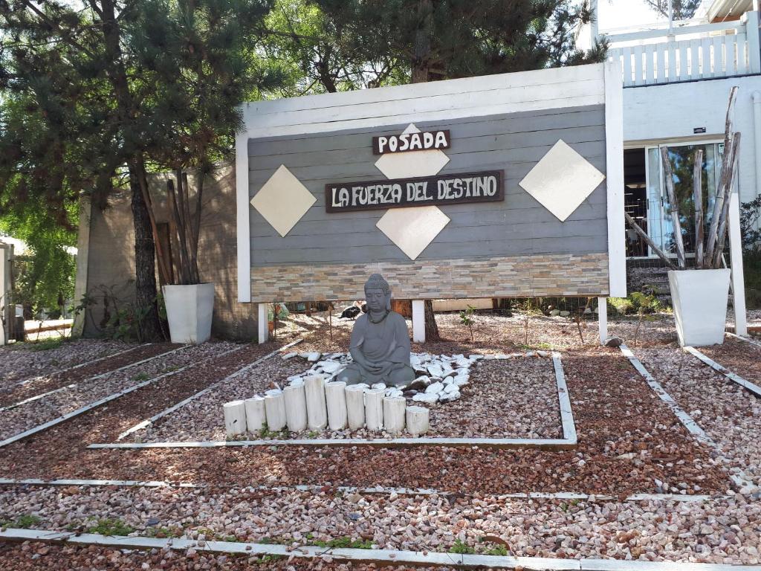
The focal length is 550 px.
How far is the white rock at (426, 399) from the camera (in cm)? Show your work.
Edges: (412, 397), (438, 399)
True span ≈ 21.1 cm
Apparent span = √((438 - 412)² + (399 - 397)²) = 26 px
Distance from the camera = focal length × true span / apparent span = 550 × 21.1 / 26 = 446.3 cm
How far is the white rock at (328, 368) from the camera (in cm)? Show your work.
Edges: (316, 364), (343, 367)
True span ≈ 28.1 cm
Apparent span = √((343 - 316)² + (367 - 364)²) = 27 px
Distance from the camera = focal length × true span / apparent span = 550 × 28.1 / 27 = 572.4 cm
